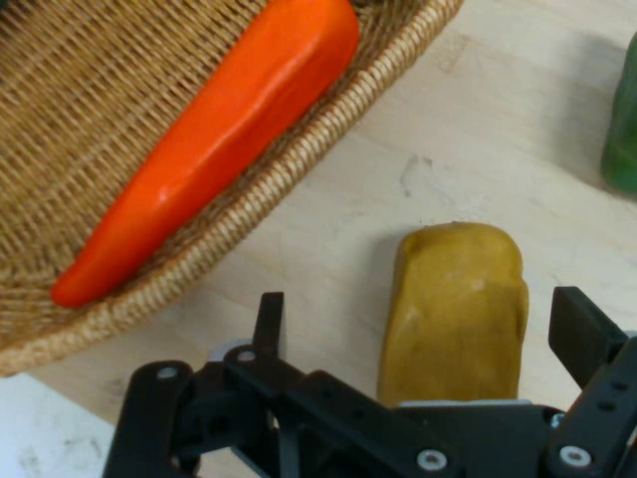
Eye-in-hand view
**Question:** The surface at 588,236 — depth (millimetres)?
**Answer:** 275

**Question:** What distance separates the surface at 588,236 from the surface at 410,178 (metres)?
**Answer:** 0.084

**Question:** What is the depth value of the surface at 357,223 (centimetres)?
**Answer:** 28.1

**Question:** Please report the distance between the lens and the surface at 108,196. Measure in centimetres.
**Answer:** 28.1

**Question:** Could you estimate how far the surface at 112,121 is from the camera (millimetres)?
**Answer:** 291

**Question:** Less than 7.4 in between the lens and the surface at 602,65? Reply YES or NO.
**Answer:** NO.

